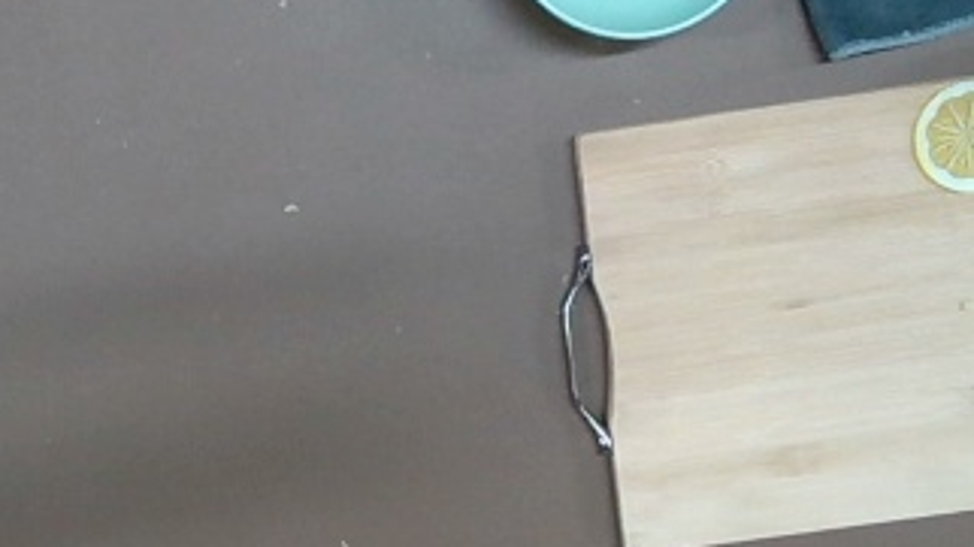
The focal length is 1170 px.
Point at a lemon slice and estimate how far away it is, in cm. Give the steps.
Pixel: (972, 131)
Opposite edges: (970, 83), (970, 191)
Apparent size = 191 - 83 = 108 px
Actual size ≈ 5.7 cm
Depth = focal length · actual size / apparent size = 1170 · 5.7 / 108 = 61.8 cm
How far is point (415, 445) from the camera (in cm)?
65.7
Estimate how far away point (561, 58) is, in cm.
61.9
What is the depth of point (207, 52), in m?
0.621
